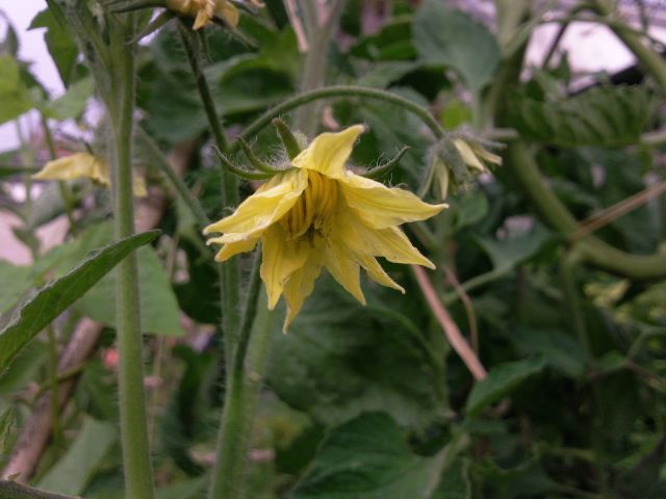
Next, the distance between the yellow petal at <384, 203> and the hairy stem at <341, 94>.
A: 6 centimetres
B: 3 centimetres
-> B: 3 centimetres
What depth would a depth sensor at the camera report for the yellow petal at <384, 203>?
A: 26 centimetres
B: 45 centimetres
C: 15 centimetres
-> C: 15 centimetres
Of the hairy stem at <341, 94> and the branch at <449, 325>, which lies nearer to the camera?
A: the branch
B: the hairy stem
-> B: the hairy stem
